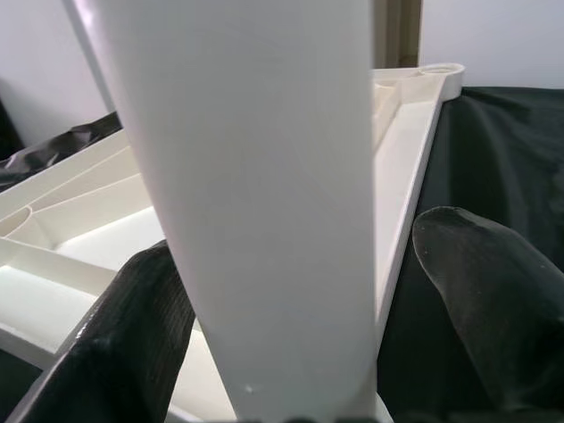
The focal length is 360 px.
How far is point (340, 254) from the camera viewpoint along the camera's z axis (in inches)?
2.38

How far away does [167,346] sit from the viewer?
0.228ft

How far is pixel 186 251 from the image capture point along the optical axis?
0.206ft

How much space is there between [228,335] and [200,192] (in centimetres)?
3.0

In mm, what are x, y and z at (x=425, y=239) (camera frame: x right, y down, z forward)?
(37, 7, 92)

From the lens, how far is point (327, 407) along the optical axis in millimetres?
77

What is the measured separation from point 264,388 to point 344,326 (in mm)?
22

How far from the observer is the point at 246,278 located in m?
0.061

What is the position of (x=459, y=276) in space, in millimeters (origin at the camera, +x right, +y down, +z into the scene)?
(37, 14, 76)

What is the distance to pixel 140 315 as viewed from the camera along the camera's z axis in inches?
2.48

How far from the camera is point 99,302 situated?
0.067 metres

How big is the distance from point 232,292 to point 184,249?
1.1cm

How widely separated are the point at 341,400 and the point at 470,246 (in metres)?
0.043

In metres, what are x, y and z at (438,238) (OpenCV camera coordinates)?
(0.037, 0.006, 0.085)

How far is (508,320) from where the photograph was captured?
62 millimetres

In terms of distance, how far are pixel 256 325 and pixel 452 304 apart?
0.147 feet

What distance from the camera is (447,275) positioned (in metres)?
0.080
